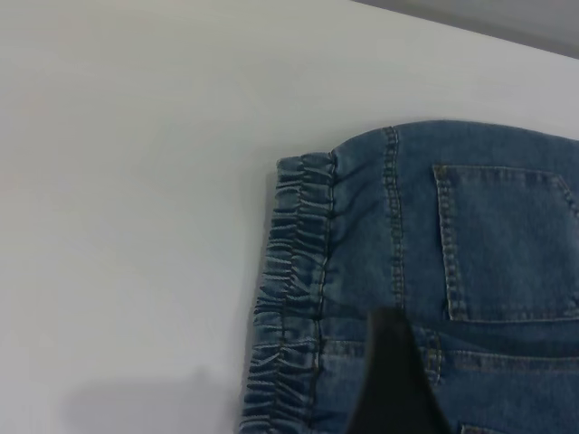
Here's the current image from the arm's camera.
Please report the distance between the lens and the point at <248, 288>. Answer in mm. about 368 mm
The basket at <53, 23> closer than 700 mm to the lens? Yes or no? I don't see the basket anywhere in the frame.
